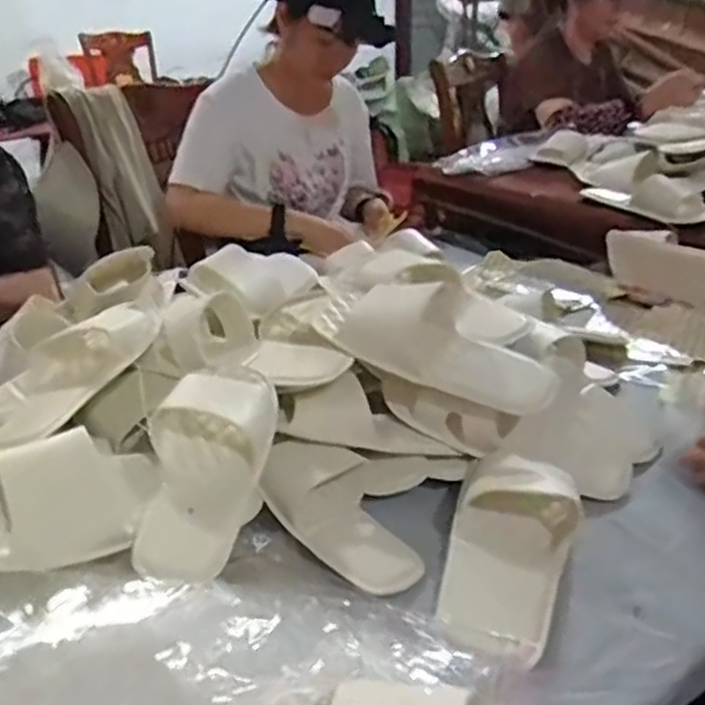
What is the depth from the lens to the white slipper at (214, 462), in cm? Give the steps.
Edges: (221, 368), (193, 582)
True span across the view ≈ 19.0 cm
Apparent span = √((221 - 193)² + (582 - 368)²) = 216 px
Focal length ≈ 730 px
Distance from the camera = focal length · true span / apparent span = 730 · 19.0 / 216 = 64.2 cm
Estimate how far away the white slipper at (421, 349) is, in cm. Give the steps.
Edges: (336, 298), (557, 389)
True span across the view ≈ 25.3 cm
Apparent span = √((557 - 336)² + (389 - 298)²) = 239 px
Distance from the camera = focal length · true span / apparent span = 730 · 25.3 / 239 = 77.3 cm
